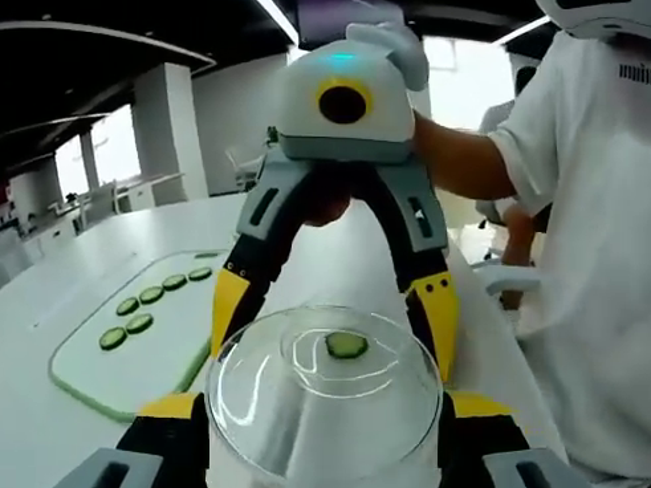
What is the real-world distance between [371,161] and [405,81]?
52 mm

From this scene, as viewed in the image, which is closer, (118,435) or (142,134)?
(118,435)

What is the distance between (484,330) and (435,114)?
15.889 ft

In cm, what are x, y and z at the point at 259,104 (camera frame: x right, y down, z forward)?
(-115.5, -248.0, 442.6)

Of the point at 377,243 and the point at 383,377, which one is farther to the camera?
the point at 377,243

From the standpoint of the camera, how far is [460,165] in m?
0.268

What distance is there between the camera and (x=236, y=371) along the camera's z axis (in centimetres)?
12.7

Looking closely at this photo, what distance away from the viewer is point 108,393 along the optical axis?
14.8cm

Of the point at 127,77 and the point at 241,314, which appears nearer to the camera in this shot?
the point at 241,314

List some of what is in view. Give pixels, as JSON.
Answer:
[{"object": "white table", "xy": [8, 386]}]

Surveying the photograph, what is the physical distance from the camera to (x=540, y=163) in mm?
266

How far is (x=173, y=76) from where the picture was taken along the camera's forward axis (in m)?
3.350

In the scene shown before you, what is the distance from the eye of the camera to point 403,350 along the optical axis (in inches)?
5.41

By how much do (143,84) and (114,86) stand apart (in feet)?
2.052

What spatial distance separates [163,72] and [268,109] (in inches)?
77.46

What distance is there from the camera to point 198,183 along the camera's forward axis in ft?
13.749

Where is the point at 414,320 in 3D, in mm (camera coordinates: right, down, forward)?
(46, 39, 137)

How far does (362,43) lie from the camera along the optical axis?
12.6 centimetres
